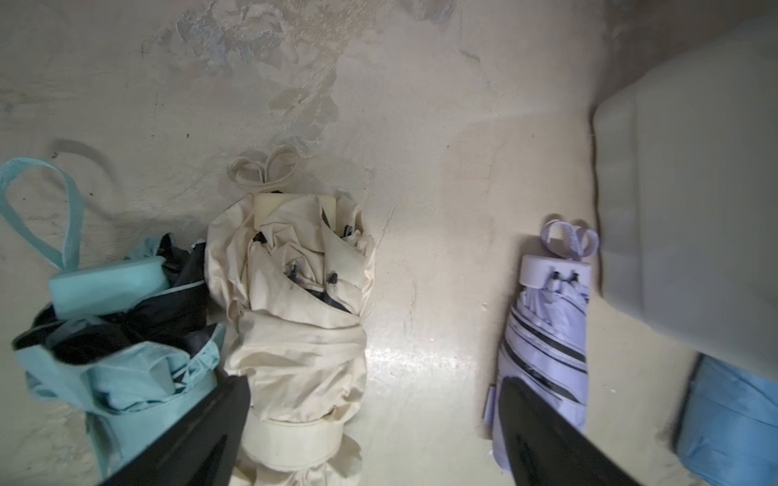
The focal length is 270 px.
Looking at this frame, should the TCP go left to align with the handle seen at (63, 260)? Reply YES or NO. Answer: YES
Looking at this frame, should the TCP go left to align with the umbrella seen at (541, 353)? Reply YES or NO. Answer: NO
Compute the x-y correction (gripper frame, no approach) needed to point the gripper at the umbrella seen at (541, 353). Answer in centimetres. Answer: Move 12 centimetres right and 7 centimetres down.
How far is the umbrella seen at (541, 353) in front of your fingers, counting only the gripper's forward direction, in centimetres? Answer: 8 centimetres in the pointing direction.
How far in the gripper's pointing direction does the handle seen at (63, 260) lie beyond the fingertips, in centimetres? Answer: Around 6 centimetres forward.
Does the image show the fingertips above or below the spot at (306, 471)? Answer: In the image, the fingertips are above the spot at (306, 471).
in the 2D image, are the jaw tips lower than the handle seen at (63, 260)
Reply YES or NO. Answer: YES.
